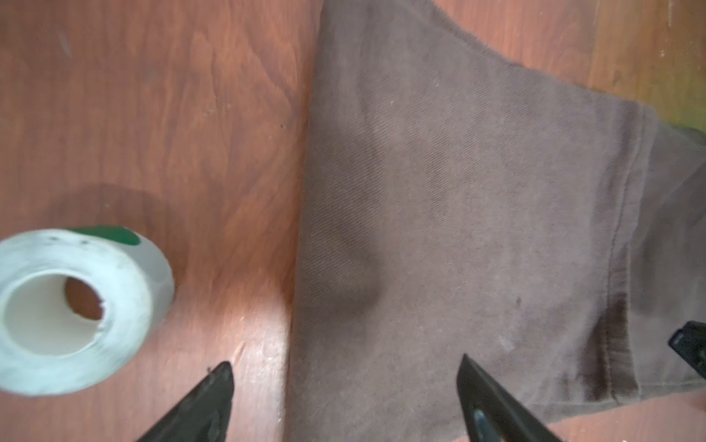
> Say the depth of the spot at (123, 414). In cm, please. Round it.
11cm
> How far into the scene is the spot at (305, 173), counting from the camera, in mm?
132mm
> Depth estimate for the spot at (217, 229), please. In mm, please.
122mm
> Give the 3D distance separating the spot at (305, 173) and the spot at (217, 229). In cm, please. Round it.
5cm
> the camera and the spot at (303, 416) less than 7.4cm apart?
No
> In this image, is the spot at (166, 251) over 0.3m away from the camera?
No
